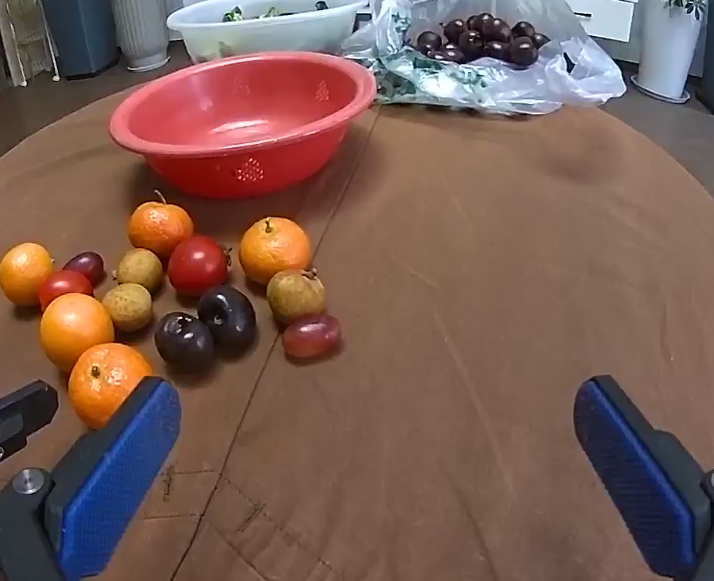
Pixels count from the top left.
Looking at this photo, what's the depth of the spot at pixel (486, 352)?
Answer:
Around 21.6 centimetres
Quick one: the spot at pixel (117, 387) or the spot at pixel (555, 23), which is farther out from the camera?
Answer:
The spot at pixel (555, 23)
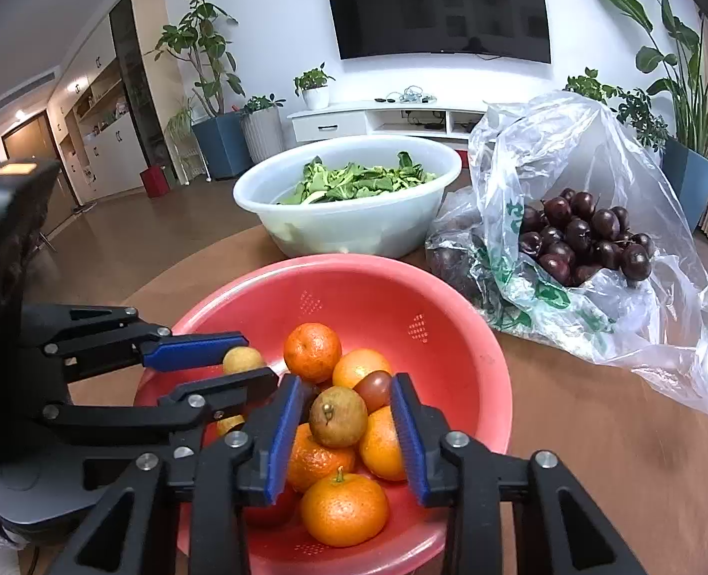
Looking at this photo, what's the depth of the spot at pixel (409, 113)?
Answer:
Around 180.0 centimetres
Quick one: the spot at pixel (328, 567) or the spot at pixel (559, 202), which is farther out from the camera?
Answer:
The spot at pixel (559, 202)
